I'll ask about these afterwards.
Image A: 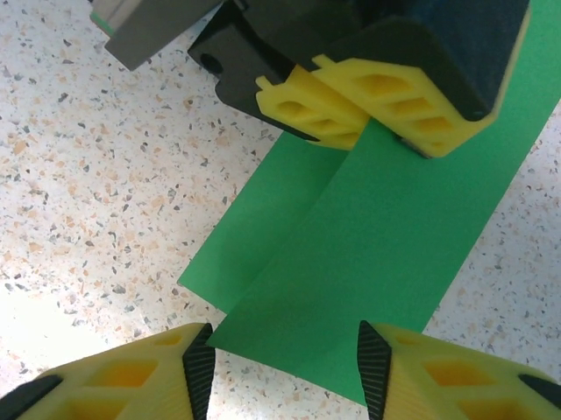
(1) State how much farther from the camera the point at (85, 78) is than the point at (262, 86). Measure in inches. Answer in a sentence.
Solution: I'd say 2.0 in.
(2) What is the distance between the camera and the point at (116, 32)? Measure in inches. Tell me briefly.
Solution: Looks like 3.1 in.
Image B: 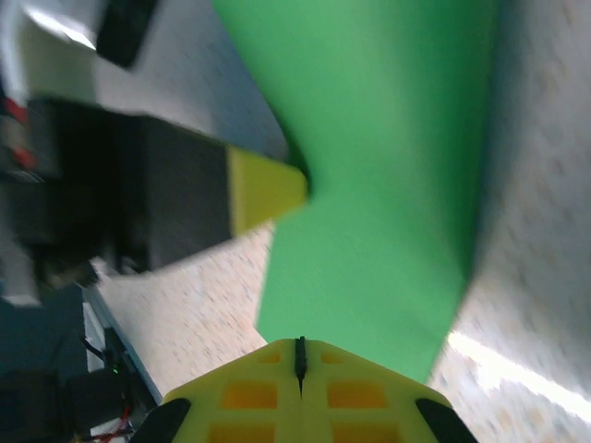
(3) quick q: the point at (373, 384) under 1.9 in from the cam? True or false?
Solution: false
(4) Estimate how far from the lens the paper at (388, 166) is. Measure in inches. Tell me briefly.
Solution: Somewhere near 4.9 in.
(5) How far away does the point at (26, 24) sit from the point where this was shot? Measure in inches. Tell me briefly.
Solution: Roughly 5.1 in from the viewpoint.
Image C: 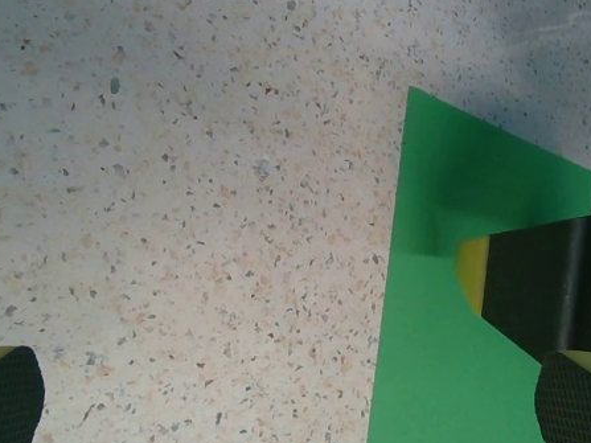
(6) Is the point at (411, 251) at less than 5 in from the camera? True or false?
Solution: false
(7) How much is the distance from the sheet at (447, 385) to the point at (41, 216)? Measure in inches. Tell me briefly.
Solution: Somewhere around 8.3 in.
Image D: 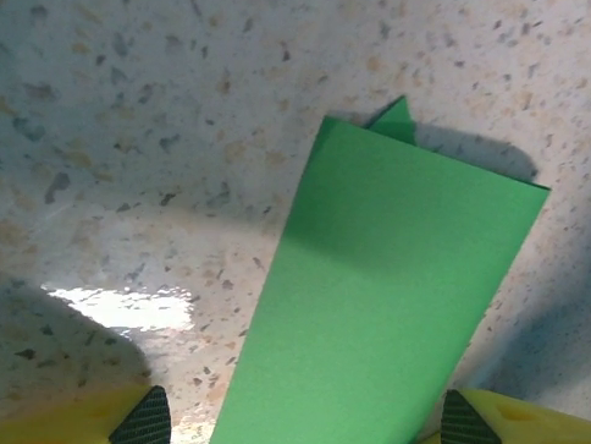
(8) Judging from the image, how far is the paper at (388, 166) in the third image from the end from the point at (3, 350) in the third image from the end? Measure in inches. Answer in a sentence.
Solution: It comes to 30.9 in.
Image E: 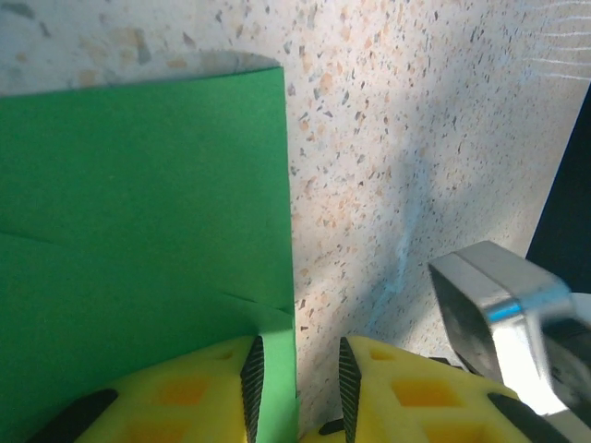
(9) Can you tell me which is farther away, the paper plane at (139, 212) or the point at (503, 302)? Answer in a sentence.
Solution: The point at (503, 302) is the farther one.
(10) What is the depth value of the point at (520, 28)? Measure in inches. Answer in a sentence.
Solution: The depth is 6.8 in.
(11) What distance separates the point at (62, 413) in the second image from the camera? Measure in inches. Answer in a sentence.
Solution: The depth is 14.8 in.
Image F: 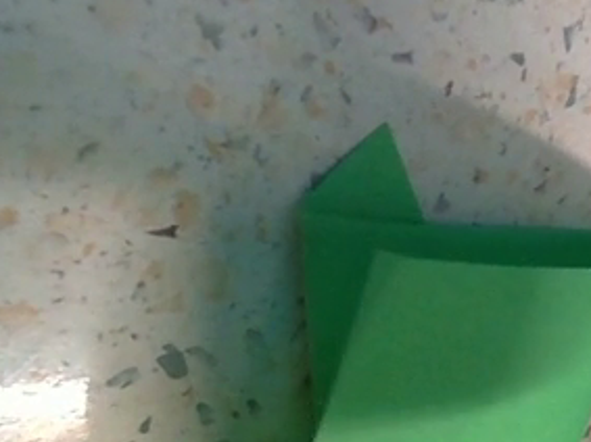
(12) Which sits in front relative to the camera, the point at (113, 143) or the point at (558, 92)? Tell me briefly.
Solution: The point at (113, 143), I think.
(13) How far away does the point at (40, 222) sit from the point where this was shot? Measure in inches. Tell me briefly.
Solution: Looks like 3.1 in.
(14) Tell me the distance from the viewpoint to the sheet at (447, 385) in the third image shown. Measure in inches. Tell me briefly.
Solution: 10.7 in or so.
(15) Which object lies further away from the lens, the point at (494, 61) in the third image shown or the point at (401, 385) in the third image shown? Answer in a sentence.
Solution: That would be the point at (494, 61) in the third image shown.
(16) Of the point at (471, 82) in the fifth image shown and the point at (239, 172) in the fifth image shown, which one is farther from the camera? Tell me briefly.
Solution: the point at (471, 82) in the fifth image shown
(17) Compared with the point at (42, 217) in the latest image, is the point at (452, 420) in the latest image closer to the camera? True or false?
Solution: false
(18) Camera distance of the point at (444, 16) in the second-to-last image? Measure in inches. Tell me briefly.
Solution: About 4.6 in from the camera.
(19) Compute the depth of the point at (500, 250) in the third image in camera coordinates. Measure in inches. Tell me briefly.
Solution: Around 8.5 in.
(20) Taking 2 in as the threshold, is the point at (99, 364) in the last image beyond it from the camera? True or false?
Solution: true
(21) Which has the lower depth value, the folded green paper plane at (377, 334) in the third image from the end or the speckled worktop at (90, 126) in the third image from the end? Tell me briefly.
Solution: The speckled worktop.
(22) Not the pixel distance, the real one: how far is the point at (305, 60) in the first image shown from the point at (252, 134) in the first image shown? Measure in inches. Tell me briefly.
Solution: Around 3.1 in, point to point.
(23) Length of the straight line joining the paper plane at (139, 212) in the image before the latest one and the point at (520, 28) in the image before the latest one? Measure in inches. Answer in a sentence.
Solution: The distance is about 7.9 in.
